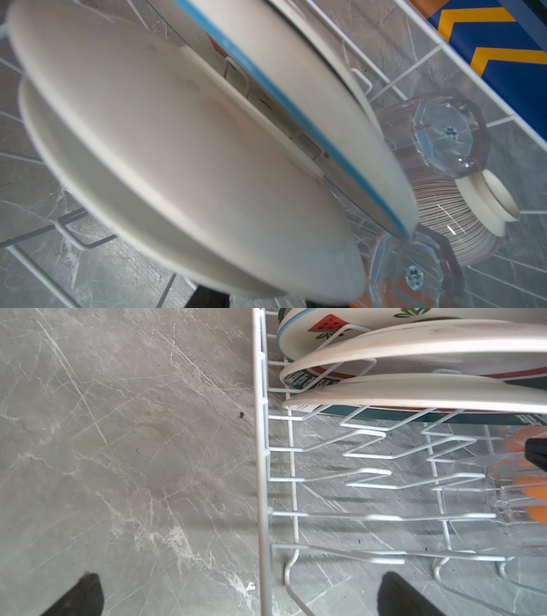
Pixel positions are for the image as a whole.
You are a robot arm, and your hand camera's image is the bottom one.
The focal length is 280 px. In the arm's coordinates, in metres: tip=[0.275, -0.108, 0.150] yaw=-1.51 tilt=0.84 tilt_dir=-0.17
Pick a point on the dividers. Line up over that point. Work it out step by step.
Dividers: at (373, 456)
Where the gripper would land: (194, 560)
Offset right in the picture ≈ 0.175 m
Offset up in the picture ≈ 0.086 m
Picture right, in the arm's axes = (cos(yaw), sin(yaw)) = (cos(-1.51), sin(-1.51)) = (0.061, -0.998)
Picture up, in the arm's axes = (-sin(yaw), cos(yaw)) = (0.998, 0.061)
Move = offset right × picture right + offset up × picture up = 0.175 × (0.061, -0.998) + 0.086 × (0.998, 0.061) = (0.097, -0.169) m
Goal = tip + move = (0.275, -0.108) + (0.097, -0.169) = (0.372, -0.277) m
Distance to move = √(0.097² + (-0.169)²) = 0.195 m
Lined up to begin with (within 0.02 m)? 0.195 ≥ 0.02, so no
